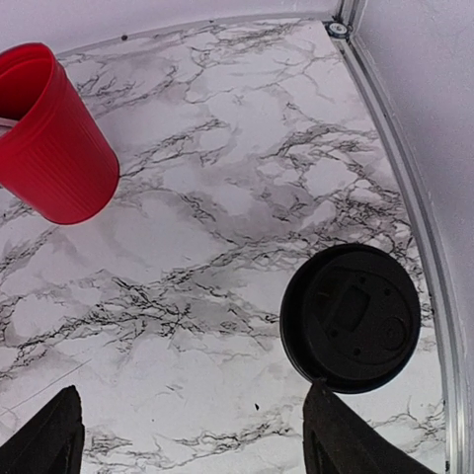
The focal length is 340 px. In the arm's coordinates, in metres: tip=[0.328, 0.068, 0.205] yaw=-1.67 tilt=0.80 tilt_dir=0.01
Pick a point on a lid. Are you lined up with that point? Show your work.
Lid: at (350, 310)
Going straight down, the gripper lands at: (217, 370)
Gap right in the image ≈ 0.079 m
Gap up in the image ≈ 0.033 m
Image right, in the arm's axes = (cos(yaw), sin(yaw)) = (cos(-1.67), sin(-1.67)) = (-0.099, -0.995)
Image up, in the arm's axes = (-sin(yaw), cos(yaw)) = (0.995, -0.099)
Move = gap right × image right + gap up × image up = 0.079 × (-0.099, -0.995) + 0.033 × (0.995, -0.099) = (0.025, -0.082) m
Target = tip + move = (0.328, 0.068) + (0.025, -0.082) = (0.353, -0.014) m
Length of the move = √(0.025² + (-0.082)²) = 0.086 m
Lined up (within 0.02 m)? 0.086 ≥ 0.02, so no
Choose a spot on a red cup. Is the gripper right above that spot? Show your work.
Red cup: at (53, 160)
Going straight down, the gripper lands at: (217, 370)
Gap right in the image ≈ -0.115 m
Gap up in the image ≈ 0.155 m
Image right, in the arm's axes = (cos(yaw), sin(yaw)) = (cos(-1.67), sin(-1.67)) = (-0.099, -0.995)
Image up, in the arm's axes = (-sin(yaw), cos(yaw)) = (0.995, -0.099)
Move = gap right × image right + gap up × image up = -0.115 × (-0.099, -0.995) + 0.155 × (0.995, -0.099) = (0.166, 0.099) m
Target = tip + move = (0.328, 0.068) + (0.166, 0.099) = (0.494, 0.167) m
Length of the move = √(0.166² + 0.099²) = 0.193 m
Lined up (within 0.02 m)? 0.193 ≥ 0.02, so no
